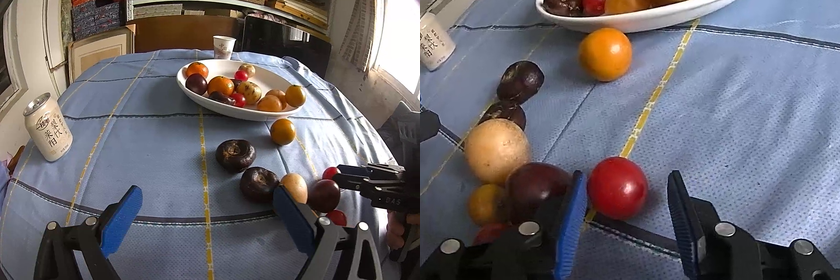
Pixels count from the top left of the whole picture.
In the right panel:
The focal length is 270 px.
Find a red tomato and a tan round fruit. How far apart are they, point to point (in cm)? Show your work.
Red tomato: pixel (618, 187), depth: about 11.7 cm
Tan round fruit: pixel (496, 150), depth: about 14.7 cm
Difference across the image: about 7.6 cm
Depth difference = 14.7 - 11.7 = 3.0 cm
Distance = sqrt(difference across the image^2 + depth difference^2) = sqrt(7.6^2 + 3.0^2) = 8.2 cm
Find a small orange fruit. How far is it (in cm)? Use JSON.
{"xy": [485, 204], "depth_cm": 13.6}
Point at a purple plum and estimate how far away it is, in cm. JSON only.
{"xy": [536, 187], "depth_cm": 11.9}
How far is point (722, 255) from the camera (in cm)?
7.0
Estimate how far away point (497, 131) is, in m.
0.152
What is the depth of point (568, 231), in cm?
8.2
